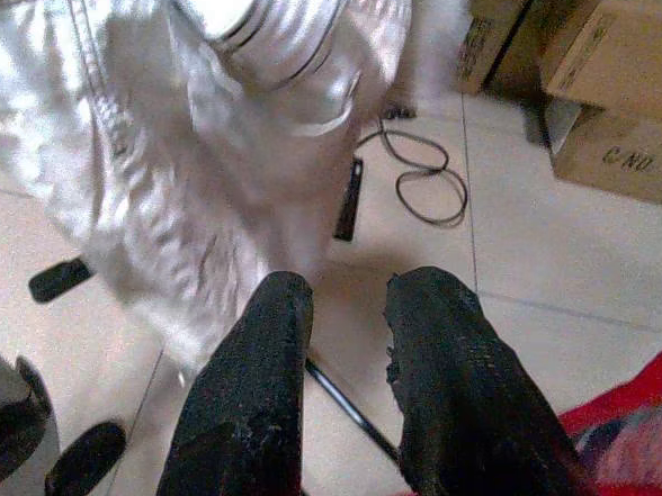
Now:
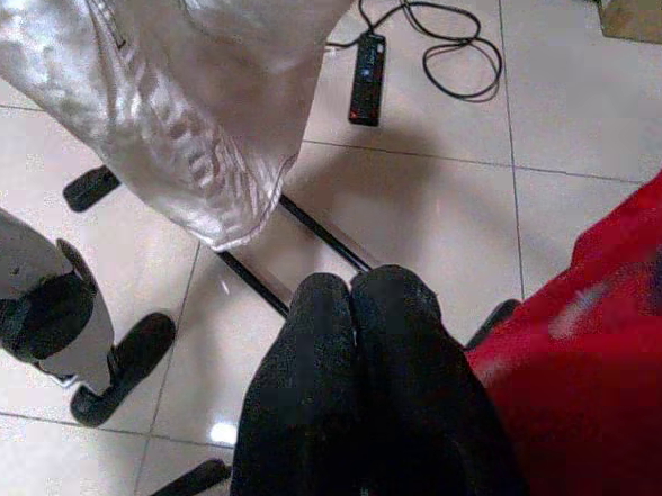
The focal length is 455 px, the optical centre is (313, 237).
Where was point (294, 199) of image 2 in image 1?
hidden
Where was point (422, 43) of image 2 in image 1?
[396, 168]
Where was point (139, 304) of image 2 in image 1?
[91, 408]
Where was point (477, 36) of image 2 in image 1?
[446, 167]
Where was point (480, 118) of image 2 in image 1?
[446, 242]
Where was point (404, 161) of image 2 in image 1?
[375, 277]
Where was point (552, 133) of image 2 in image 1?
[512, 262]
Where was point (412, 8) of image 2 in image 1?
[388, 136]
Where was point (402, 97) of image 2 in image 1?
[376, 216]
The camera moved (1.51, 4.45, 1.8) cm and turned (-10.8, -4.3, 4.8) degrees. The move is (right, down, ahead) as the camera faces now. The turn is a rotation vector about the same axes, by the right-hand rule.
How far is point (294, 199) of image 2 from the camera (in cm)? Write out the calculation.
Match in image 1: hidden, so can't triangulate
Estimated depth: about 84.8 cm
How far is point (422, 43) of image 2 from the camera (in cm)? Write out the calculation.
Match in image 1: (396, 168)
Lens distortion: small
Corrected for the turn = (396, 168) rotated by (10.8, 4.3, -4.8) degrees = (427, 66)
Parallax in y = 66 - 43 = 23 px
Pixels from centre = 66 - 237 = -171 px
Depth = (focal length * move down - pixels from centre * move ahead) / parallax = (455 * 4.45 - (-171) * 1.8) / 23 = (2024.75 - (-307.8)) / 23 = 2332.55 / 23 = 101.4 cm
